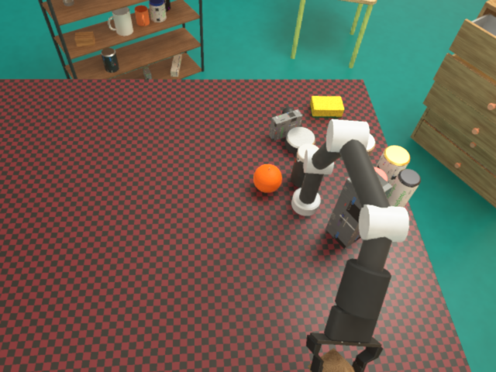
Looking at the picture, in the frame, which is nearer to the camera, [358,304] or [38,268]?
[358,304]

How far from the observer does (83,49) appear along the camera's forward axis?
6.524ft

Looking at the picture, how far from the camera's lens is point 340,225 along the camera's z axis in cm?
94.8

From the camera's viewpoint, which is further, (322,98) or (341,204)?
(322,98)

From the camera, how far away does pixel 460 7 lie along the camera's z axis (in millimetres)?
3163

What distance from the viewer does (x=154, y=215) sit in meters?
1.01

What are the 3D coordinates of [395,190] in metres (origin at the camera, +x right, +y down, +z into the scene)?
(0.357, 0.010, 0.982)

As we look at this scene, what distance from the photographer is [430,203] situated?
202.0 centimetres

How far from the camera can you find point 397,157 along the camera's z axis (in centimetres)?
100.7

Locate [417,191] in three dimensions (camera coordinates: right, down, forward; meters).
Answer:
(0.861, 0.026, 2.061)

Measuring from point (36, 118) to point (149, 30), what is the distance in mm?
1129

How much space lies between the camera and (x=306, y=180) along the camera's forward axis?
0.95 metres

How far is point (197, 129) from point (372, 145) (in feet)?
1.66

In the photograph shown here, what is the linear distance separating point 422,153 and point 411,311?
1.51 m

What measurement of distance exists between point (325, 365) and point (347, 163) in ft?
1.06

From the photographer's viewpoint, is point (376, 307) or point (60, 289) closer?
point (376, 307)

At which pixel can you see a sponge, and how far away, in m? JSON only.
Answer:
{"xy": [326, 107], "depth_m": 1.226}

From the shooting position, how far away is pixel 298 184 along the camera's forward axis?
1071 mm
